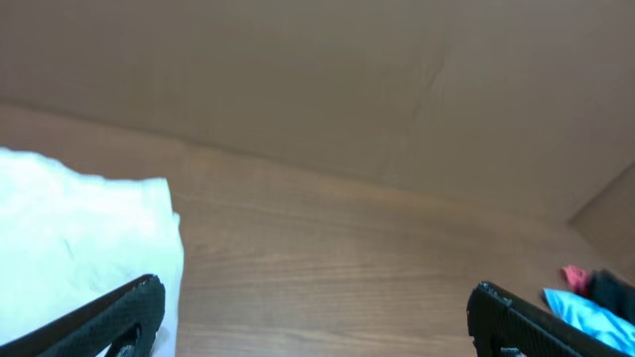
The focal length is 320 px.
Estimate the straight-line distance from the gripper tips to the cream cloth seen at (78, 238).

12.9 inches

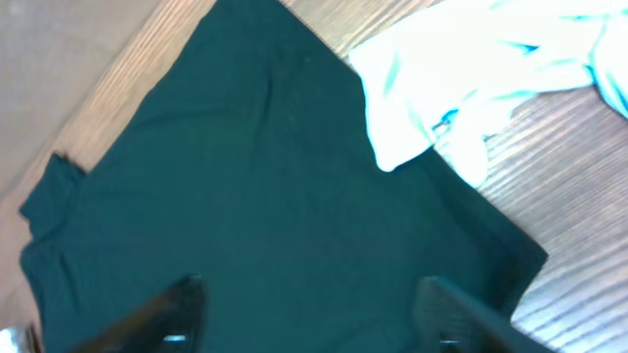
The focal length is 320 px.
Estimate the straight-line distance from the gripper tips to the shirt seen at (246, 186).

11.7 inches

